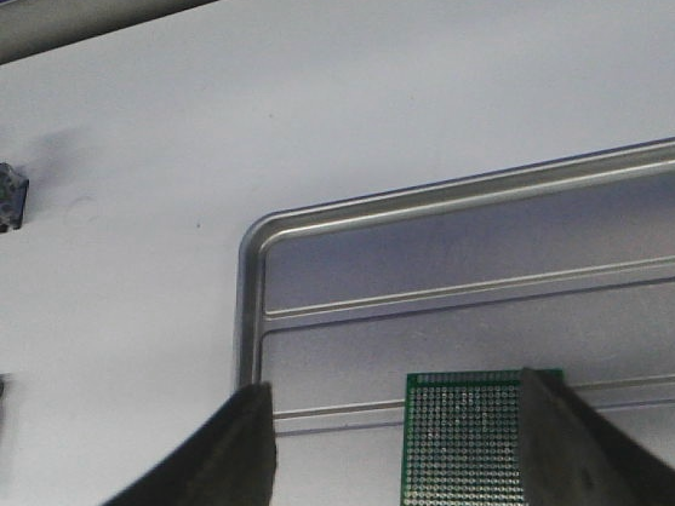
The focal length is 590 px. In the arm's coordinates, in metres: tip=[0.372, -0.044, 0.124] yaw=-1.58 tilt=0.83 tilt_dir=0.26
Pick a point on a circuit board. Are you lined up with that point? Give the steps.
Circuit board: at (470, 469)
Going straight down, the gripper lands at: (484, 470)
Gap right in the picture ≈ -0.005 m
Gap up in the picture ≈ 0.001 m
Picture right, in the arm's axes = (cos(yaw), sin(yaw)) = (cos(-1.58), sin(-1.58)) = (-0.009, -1.000)
Picture up, in the arm's axes = (-sin(yaw), cos(yaw)) = (1.000, -0.009)
Move = gap right * picture right + gap up * picture up = -0.005 * (-0.009, -1.000) + 0.001 * (1.000, -0.009) = (0.001, 0.005) m
New position = tip + move = (0.372, -0.044) + (0.001, 0.005) = (0.373, -0.039) m
Distance to move = sqrt(0.001^2 + 0.005^2) = 0.005 m
Lined up (within 0.02 m)? 0.005 < 0.02, so yes
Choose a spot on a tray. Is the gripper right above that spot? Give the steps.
Tray: at (364, 243)
Going straight down, the gripper lands at: (484, 470)
Gap right in the picture ≈ -0.044 m
Gap up in the picture ≈ 0.098 m
Picture right, in the arm's axes = (cos(yaw), sin(yaw)) = (cos(-1.58), sin(-1.58)) = (-0.009, -1.000)
Picture up, in the arm's axes = (-sin(yaw), cos(yaw)) = (1.000, -0.009)
Move = gap right * picture right + gap up * picture up = -0.044 * (-0.009, -1.000) + 0.098 * (1.000, -0.009) = (0.098, 0.043) m
New position = tip + move = (0.372, -0.044) + (0.098, 0.043) = (0.470, -0.001) m
Distance to move = sqrt(0.098^2 + 0.043^2) = 0.107 m
Lined up (within 0.02 m)? 0.107 >= 0.02, so no
